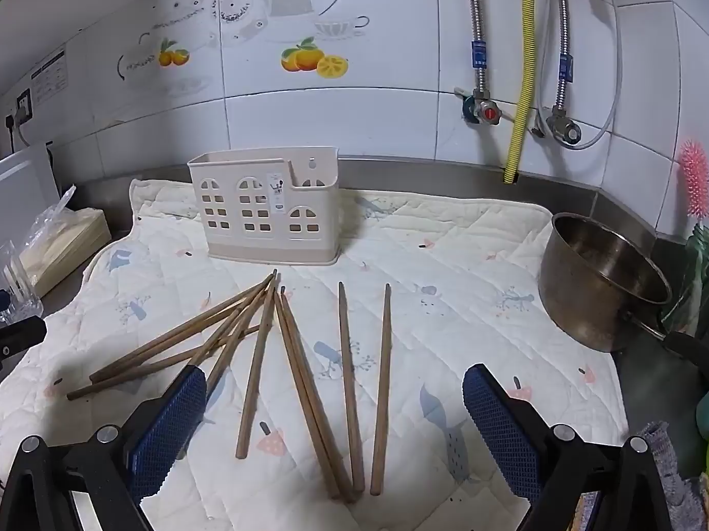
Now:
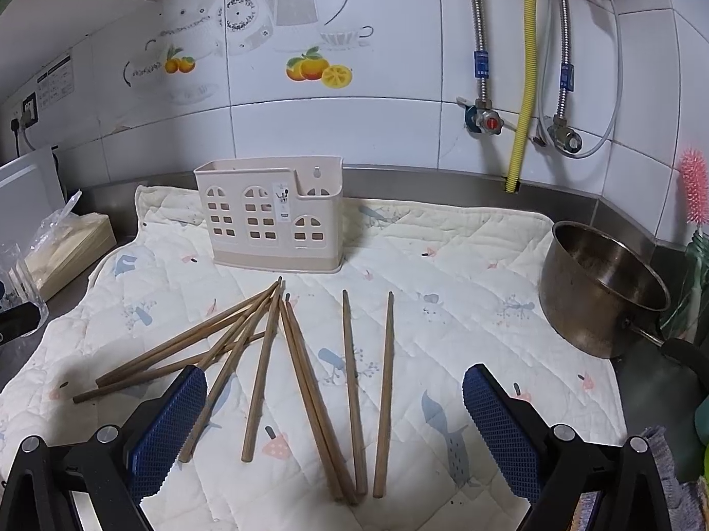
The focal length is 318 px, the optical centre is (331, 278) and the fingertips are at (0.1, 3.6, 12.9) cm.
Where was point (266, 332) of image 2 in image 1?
[260, 326]
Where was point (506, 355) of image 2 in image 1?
[505, 348]
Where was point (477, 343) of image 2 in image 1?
[476, 335]
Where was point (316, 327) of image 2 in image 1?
[312, 320]
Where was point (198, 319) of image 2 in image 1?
[193, 313]
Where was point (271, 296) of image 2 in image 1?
[266, 289]
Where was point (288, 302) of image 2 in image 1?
[283, 295]
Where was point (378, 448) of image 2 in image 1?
[375, 443]
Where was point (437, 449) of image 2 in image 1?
[435, 444]
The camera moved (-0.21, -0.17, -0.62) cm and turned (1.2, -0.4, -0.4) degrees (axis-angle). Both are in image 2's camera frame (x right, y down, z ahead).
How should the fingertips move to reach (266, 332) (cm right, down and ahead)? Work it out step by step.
In image 1: (260, 326)
Lens distortion: small
Without the rotation = (260, 326) rotated by (-1.2, 0.4, 0.4) degrees = (262, 332)
Shift in x = 262 - 266 = -4 px, too small to triangulate
Estimated depth ~ 31.9 cm
Right of the camera ~ -6.8 cm
Down from the camera ~ 5.5 cm
Offset = (right, down, depth) - fingertips = (-6.8, 5.5, 31.9) - (0.1, 3.6, 12.9) = (-6.9, 1.9, 19.0) cm
If I closed now, would that point be between the fingertips? no
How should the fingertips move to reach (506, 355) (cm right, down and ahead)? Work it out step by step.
In image 1: (505, 348)
Lens distortion: too large to triangulate
Estimated depth ~ 28.0 cm
Right of the camera ~ 17.7 cm
Down from the camera ~ 7.8 cm
Offset = (right, down, depth) - fingertips = (17.7, 7.8, 28.0) - (0.1, 3.6, 12.9) = (17.6, 4.2, 15.1) cm
If I closed now, would that point be between the fingertips? no
